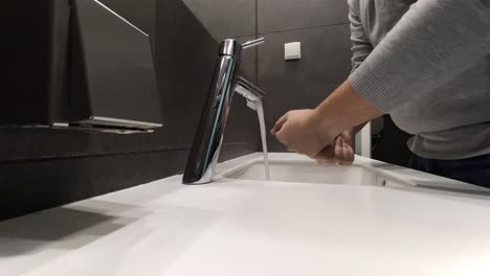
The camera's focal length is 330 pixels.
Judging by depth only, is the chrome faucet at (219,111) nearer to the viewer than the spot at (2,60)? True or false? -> false
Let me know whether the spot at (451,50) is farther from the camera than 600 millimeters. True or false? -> false
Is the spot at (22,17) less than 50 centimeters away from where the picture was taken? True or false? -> true
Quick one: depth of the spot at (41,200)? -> The spot at (41,200) sits about 0.446 meters away.
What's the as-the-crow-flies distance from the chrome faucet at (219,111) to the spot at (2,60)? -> Looks like 0.346 meters.
